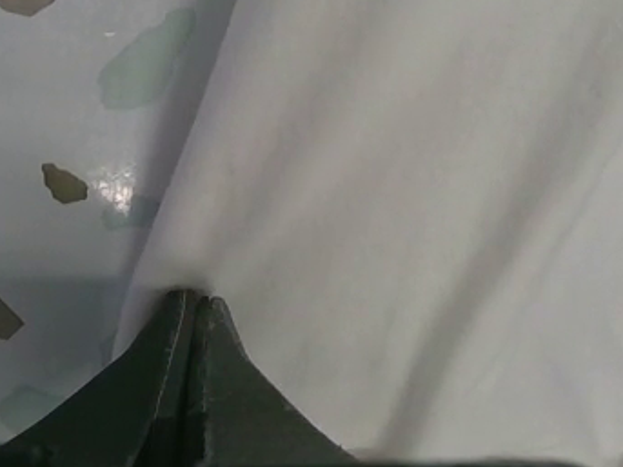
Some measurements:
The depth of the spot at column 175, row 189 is 14.2 centimetres.
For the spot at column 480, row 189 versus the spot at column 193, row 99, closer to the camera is the spot at column 193, row 99.
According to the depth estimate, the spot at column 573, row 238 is 21.1 centimetres from the camera.
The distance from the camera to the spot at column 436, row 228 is 18.4 centimetres.
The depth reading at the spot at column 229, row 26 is 13.6 centimetres.
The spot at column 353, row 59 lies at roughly 15.1 centimetres from the camera.
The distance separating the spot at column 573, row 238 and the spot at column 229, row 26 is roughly 12.5 centimetres.
